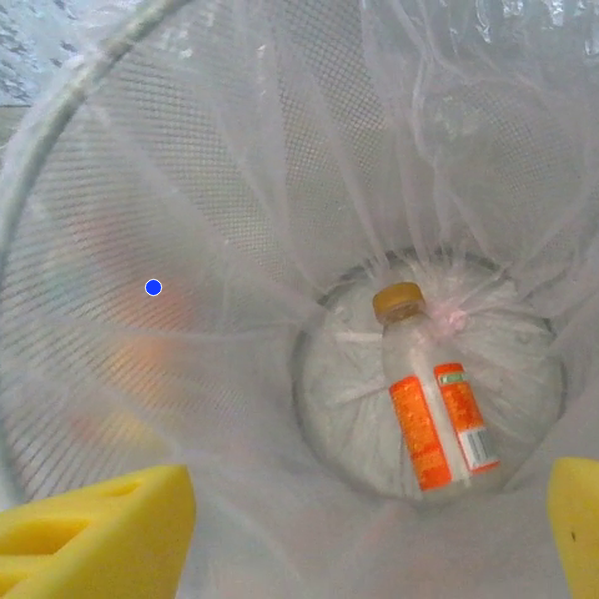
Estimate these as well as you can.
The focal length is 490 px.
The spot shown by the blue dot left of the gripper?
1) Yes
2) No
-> 1) Yes
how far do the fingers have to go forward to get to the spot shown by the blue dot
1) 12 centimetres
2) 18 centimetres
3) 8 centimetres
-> 1) 12 centimetres
